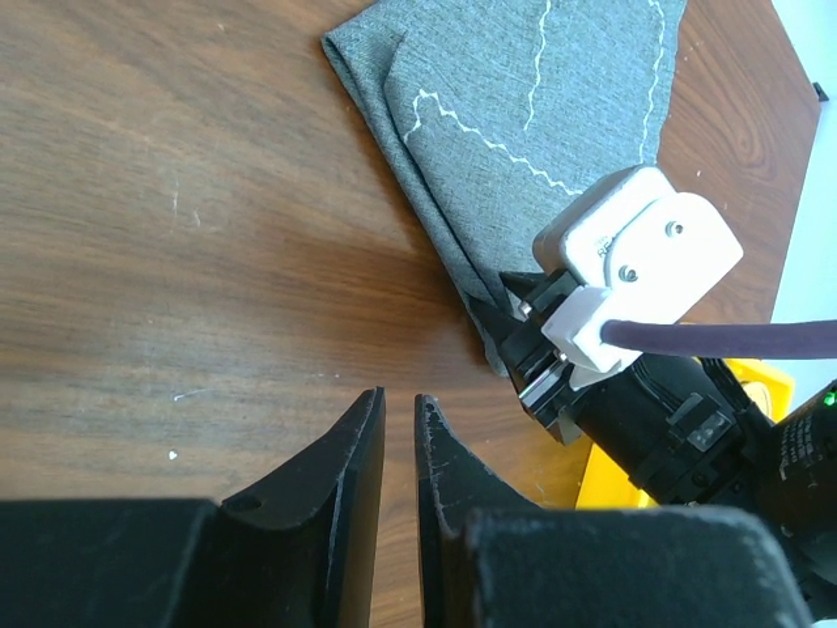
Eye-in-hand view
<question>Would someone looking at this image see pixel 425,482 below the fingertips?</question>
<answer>yes</answer>
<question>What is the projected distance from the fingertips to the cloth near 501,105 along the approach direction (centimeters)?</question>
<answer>approximately 22.6 cm</answer>
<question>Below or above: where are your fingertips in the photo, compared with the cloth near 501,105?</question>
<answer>below</answer>
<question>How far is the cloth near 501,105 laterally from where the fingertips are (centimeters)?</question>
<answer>right by 5.6 cm</answer>
